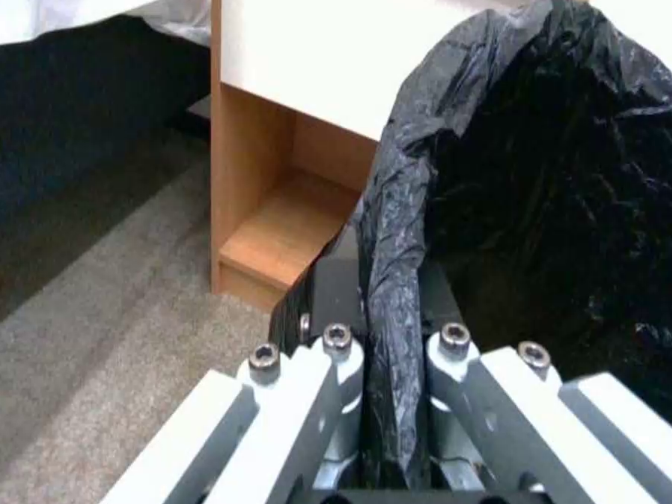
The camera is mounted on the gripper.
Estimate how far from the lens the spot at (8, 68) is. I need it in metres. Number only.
0.337
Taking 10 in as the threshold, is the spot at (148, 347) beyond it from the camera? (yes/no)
yes
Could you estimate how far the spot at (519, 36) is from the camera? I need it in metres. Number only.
0.131
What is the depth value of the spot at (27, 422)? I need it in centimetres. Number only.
44.2
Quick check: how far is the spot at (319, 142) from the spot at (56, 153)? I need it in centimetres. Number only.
48.9
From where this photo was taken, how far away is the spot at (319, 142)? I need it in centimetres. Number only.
79.8
